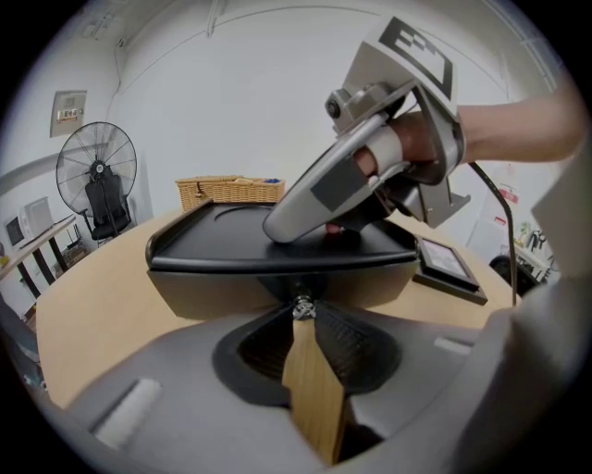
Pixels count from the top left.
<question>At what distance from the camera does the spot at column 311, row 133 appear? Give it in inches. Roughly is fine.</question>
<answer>Approximately 26in</answer>
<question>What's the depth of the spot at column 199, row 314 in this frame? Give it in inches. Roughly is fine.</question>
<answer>Approximately 4in</answer>
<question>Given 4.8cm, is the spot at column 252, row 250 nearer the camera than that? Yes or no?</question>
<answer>No</answer>
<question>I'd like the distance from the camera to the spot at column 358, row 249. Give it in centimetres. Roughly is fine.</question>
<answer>Approximately 11cm</answer>
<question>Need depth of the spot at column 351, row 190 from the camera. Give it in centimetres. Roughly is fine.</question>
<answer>Approximately 7cm</answer>
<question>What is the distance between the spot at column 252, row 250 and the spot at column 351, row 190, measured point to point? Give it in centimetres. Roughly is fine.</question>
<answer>Approximately 8cm</answer>
